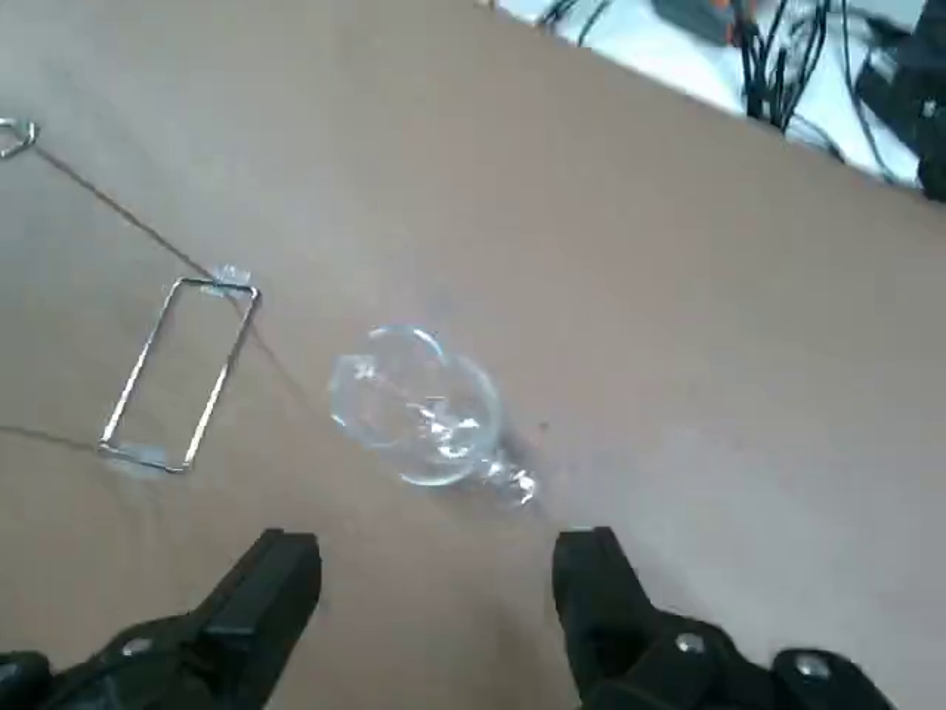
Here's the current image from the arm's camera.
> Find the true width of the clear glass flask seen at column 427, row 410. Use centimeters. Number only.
11.0
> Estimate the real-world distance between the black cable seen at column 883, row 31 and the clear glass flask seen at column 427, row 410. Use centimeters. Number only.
50.8
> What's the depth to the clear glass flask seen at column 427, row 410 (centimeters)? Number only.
48.9
